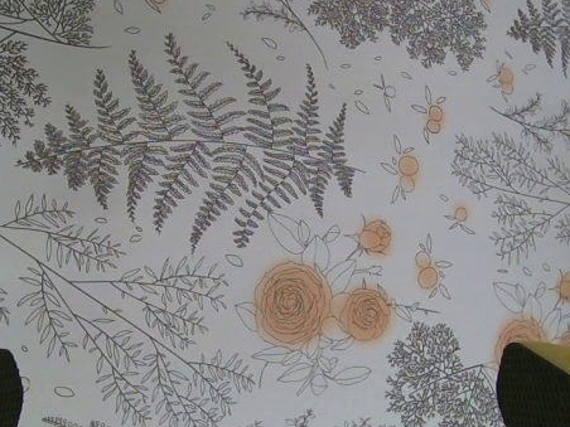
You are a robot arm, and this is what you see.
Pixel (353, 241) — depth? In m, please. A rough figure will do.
0.26 meters from the camera.
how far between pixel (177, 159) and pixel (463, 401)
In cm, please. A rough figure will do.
Roughly 20 centimeters.
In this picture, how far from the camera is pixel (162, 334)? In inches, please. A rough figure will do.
Looks like 8 inches.
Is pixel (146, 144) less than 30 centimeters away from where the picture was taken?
Yes
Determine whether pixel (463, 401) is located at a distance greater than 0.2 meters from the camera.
Yes
